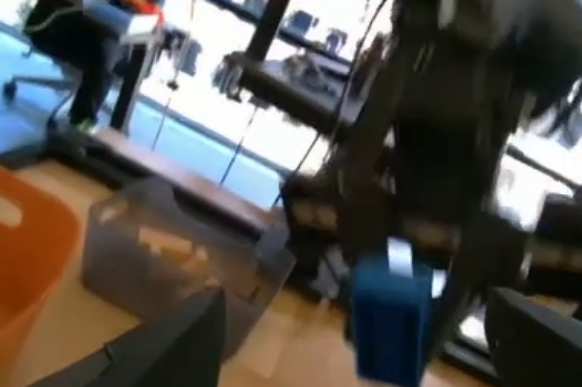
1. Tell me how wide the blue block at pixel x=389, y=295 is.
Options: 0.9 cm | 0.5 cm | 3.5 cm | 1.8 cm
3.5 cm
